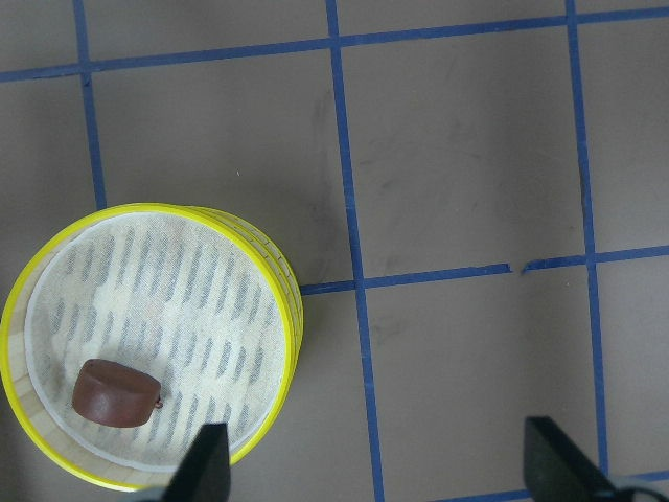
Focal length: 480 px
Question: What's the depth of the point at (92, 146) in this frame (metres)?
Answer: 0.47 metres

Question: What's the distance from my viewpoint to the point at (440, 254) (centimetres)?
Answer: 48 centimetres

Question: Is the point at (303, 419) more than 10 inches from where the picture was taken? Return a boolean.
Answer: True

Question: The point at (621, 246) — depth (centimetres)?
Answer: 49 centimetres

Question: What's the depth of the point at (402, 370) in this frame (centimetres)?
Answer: 49 centimetres

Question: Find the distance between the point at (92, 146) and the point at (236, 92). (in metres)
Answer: 0.15 metres

